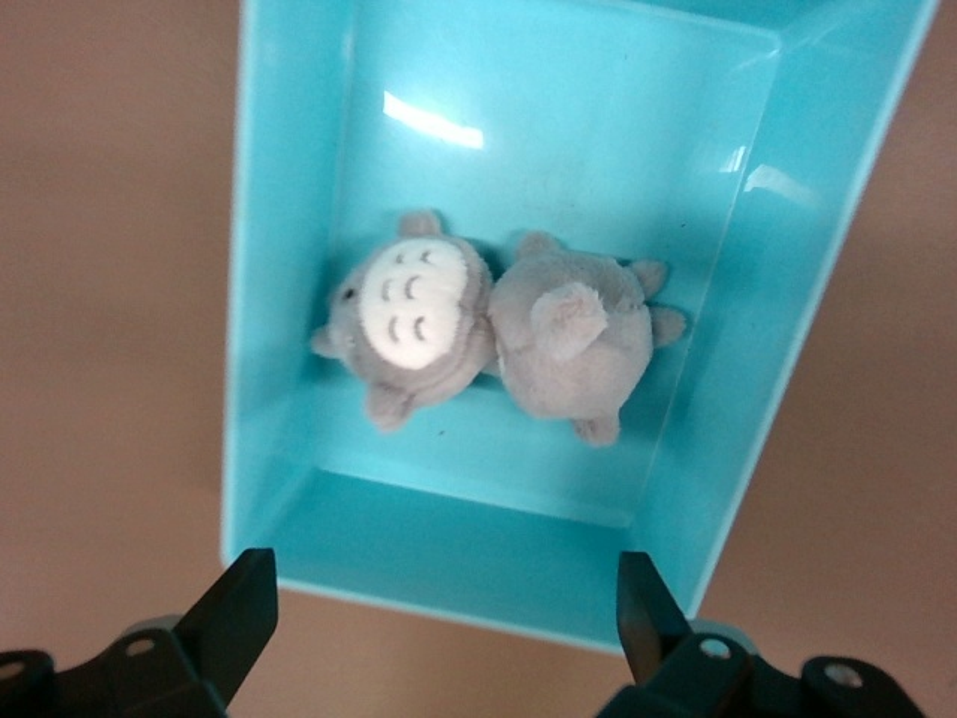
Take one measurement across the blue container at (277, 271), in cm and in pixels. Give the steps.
Actual size ~ 24.8 cm
Edge pixels: (231, 304), (808, 326)
Apparent size = sqrt((808 - 231)**2 + (326 - 304)**2) = 577 px
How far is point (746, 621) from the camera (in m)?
0.41
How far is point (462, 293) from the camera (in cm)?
28.5
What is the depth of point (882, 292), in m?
0.33
